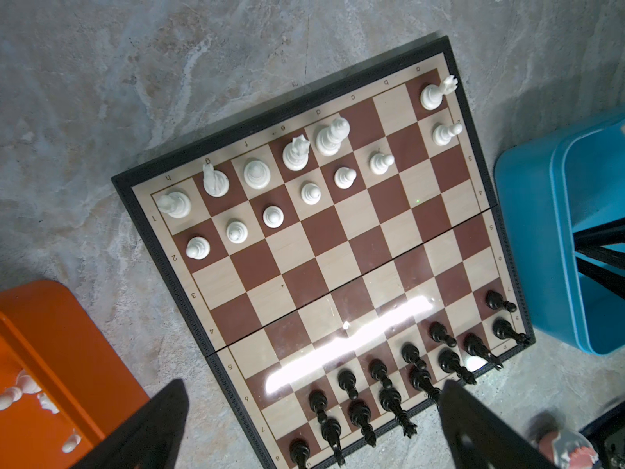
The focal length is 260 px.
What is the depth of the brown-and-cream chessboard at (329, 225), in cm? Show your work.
Actual span ≈ 28.4 cm
Endpoints: (279, 107), (409, 414)
Span in the image = √((409 − 279)² + (414 − 107)²) = 333 px
Distance = focal length × actual span ÷ span in the image = 260 × 28.4 ÷ 333 = 22.2 cm
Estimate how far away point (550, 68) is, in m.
0.258
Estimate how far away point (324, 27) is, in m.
0.219
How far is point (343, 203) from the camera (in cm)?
22.1
